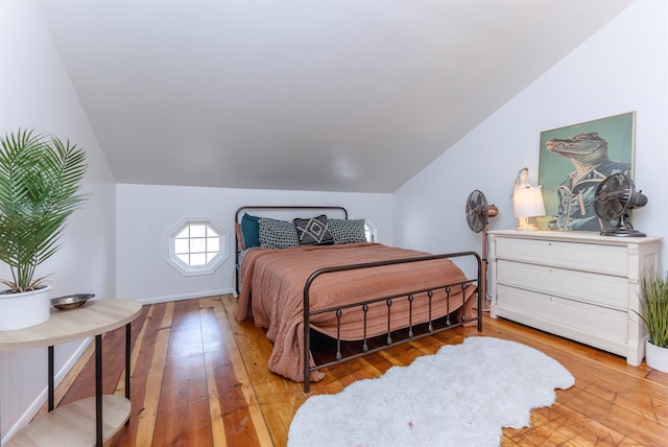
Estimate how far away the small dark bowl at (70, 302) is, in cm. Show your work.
Edges: (51, 303), (95, 295)
True span: about 20.2 cm
Span in pixels = sqrt((95 - 51)^2 + (303 - 295)^2) = 45 px
Focal length: about 300 px
Depth = focal length * true span / span in pixels = 300 * 20.2 / 45 = 134.7 cm
